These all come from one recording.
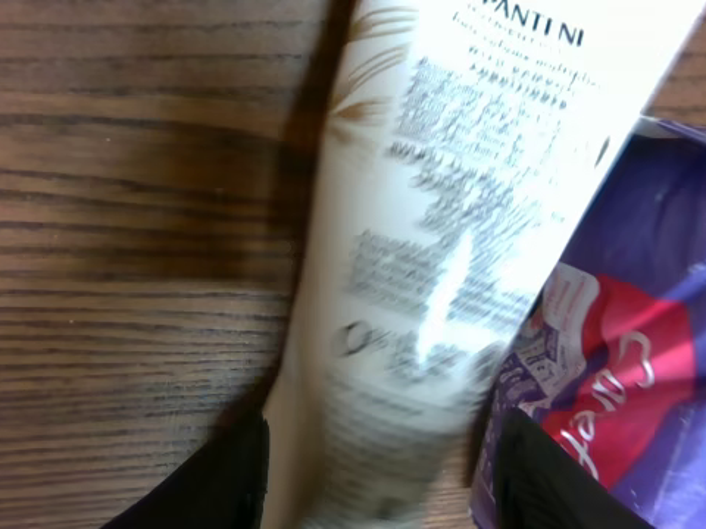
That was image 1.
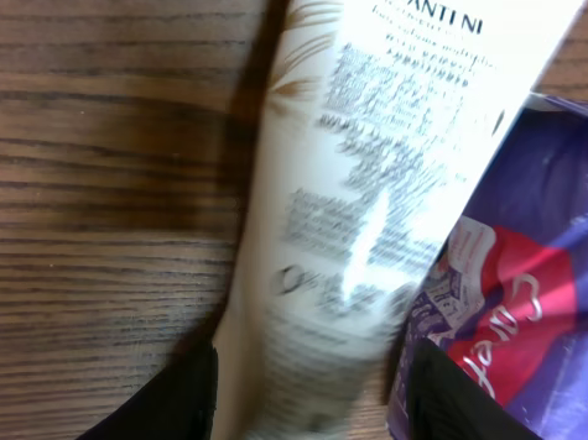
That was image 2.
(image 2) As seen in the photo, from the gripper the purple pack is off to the right.
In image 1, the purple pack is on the right.
